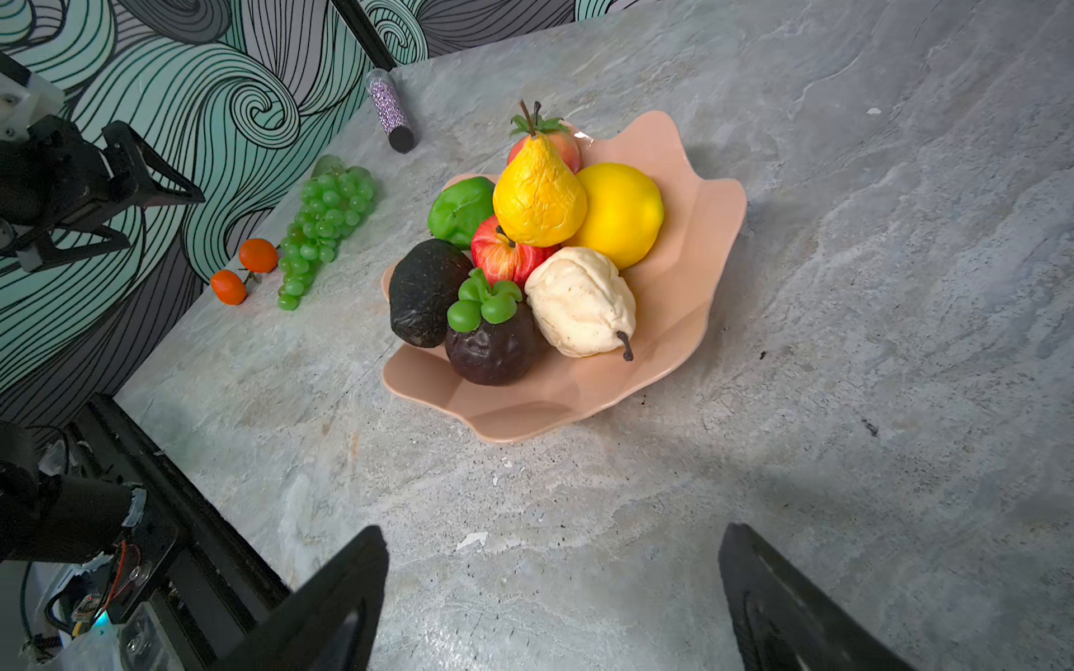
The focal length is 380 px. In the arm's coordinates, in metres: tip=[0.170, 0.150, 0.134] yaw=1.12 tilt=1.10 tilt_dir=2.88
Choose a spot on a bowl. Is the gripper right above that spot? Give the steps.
Bowl: at (686, 278)
Where the gripper would land: (636, 575)
Gap right in the picture ≈ 0.056 m
Gap up in the picture ≈ 0.142 m
Picture right, in the arm's axes = (cos(yaw), sin(yaw)) = (cos(1.12), sin(1.12)) = (0.436, 0.900)
Picture up, in the arm's axes = (-sin(yaw), cos(yaw)) = (-0.900, 0.436)
Move = gap right * picture right + gap up * picture up = 0.056 * (0.436, 0.900) + 0.142 * (-0.900, 0.436) = (-0.103, 0.112) m
Target = tip + move = (0.170, 0.150) + (-0.103, 0.112) = (0.067, 0.262) m
Length of the move = sqrt((-0.103)^2 + 0.112^2) = 0.152 m
Lined up (within 0.02 m)? 0.152 >= 0.02, so no
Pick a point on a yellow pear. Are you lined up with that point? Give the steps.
Yellow pear: at (537, 197)
Where the gripper would land: (636, 575)
Gap right in the picture ≈ -0.016 m
Gap up in the picture ≈ 0.169 m
Picture right, in the arm's axes = (cos(yaw), sin(yaw)) = (cos(1.12), sin(1.12)) = (0.436, 0.900)
Picture up, in the arm's axes = (-sin(yaw), cos(yaw)) = (-0.900, 0.436)
Move = gap right * picture right + gap up * picture up = -0.016 * (0.436, 0.900) + 0.169 * (-0.900, 0.436) = (-0.159, 0.059) m
Target = tip + move = (0.170, 0.150) + (-0.159, 0.059) = (0.011, 0.209) m
Length of the move = sqrt((-0.159)^2 + 0.059^2) = 0.170 m
Lined up (within 0.02 m)? 0.170 >= 0.02, so no
